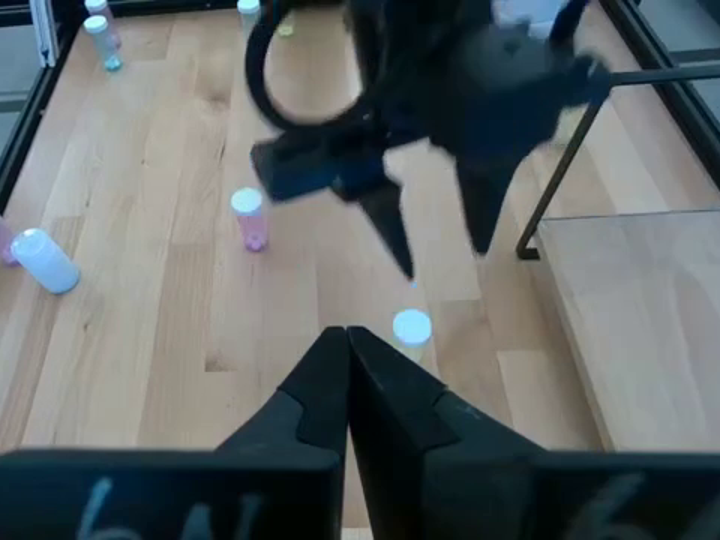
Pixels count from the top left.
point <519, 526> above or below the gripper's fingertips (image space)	below
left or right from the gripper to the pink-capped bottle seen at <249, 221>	left
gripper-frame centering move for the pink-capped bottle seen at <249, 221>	5.0 cm left, 5.4 cm down
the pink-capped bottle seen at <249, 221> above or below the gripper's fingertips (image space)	above
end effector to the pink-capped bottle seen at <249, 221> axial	31.1 cm
